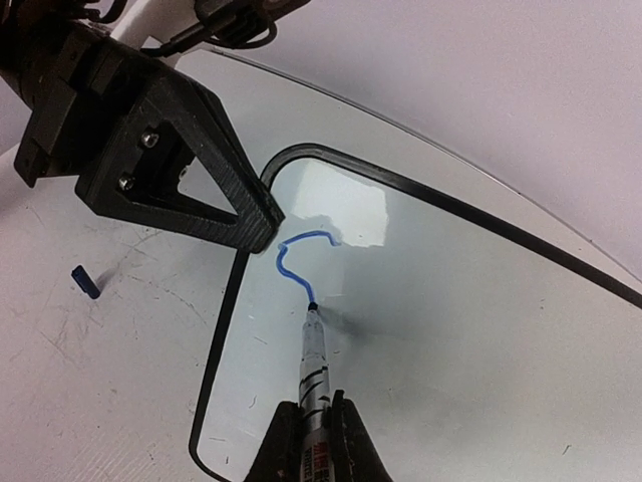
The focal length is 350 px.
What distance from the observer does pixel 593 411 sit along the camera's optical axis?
11.3 cm

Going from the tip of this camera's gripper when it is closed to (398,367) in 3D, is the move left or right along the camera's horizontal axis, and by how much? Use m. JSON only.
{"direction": "right", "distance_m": 0.033}

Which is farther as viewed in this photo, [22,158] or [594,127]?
[594,127]

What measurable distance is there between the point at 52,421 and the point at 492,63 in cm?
64.3

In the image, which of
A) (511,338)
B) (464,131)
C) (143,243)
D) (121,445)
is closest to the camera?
(511,338)

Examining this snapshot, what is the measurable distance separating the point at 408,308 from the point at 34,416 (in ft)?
0.997

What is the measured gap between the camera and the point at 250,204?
13.2 centimetres

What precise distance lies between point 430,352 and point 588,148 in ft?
1.508

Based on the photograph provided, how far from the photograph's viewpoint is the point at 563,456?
120 mm

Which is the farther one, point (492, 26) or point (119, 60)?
point (492, 26)

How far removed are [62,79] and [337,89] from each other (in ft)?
1.826

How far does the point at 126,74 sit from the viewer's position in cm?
10.3

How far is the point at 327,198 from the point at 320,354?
57 mm

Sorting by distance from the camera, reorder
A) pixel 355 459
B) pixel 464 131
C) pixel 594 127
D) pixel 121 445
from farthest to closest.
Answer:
pixel 464 131 > pixel 594 127 > pixel 121 445 > pixel 355 459

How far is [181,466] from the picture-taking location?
20.4 cm

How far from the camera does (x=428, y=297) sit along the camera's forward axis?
0.125 metres

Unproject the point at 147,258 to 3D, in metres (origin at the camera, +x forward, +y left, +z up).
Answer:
(0.311, 0.162, -0.016)

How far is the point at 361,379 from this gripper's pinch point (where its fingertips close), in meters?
0.050

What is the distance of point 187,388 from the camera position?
243mm

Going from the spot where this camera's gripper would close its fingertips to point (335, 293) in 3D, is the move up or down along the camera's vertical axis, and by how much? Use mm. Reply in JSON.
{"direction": "up", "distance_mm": 31}

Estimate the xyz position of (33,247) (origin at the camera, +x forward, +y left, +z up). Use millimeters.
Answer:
(296, 311, -6)

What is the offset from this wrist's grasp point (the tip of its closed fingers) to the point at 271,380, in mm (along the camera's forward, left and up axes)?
(59, 22, -13)

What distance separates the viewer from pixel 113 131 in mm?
119

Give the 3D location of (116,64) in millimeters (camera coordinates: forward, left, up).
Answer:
(97, 69, 62)

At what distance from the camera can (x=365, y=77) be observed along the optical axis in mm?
539

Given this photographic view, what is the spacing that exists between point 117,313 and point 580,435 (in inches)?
13.59

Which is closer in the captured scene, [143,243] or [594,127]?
[143,243]
